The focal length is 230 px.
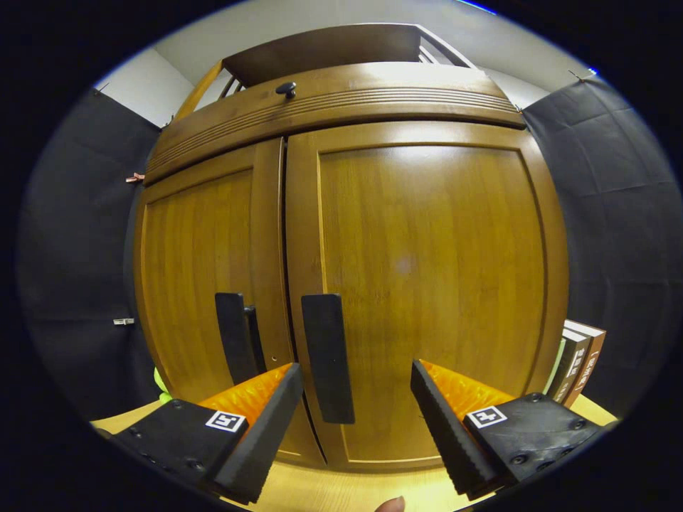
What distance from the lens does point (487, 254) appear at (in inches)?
6.94

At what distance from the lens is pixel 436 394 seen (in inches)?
3.51

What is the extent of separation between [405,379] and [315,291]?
133 millimetres

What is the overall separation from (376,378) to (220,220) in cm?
25.2

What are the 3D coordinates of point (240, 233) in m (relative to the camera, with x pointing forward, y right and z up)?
(0.224, -0.107, 0.027)

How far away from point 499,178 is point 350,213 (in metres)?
0.157

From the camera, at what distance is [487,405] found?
0.217ft

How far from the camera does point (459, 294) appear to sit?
18.1 centimetres

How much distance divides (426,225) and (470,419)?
0.560 feet

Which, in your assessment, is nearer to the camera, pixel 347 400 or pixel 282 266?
pixel 347 400

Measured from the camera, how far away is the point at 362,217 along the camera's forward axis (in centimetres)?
20.1

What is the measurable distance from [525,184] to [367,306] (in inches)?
8.55

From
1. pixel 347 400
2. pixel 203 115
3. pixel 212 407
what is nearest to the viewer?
pixel 212 407

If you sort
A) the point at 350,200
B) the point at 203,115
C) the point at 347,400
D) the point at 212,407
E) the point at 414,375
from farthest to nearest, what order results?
the point at 203,115
the point at 350,200
the point at 347,400
the point at 414,375
the point at 212,407

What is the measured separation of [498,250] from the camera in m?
0.174

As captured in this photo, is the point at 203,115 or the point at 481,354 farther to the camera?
the point at 203,115

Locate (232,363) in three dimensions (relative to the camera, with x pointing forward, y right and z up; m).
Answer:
(0.177, -0.106, -0.114)

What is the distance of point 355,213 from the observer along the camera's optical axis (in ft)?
0.663

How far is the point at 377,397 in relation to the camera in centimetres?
19.0

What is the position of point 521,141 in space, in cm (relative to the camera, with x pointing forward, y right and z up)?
(16.7, 20.4, 15.4)

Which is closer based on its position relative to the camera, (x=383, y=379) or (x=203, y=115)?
(x=383, y=379)

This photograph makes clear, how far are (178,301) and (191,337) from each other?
2.15 inches

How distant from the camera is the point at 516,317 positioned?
6.54 inches
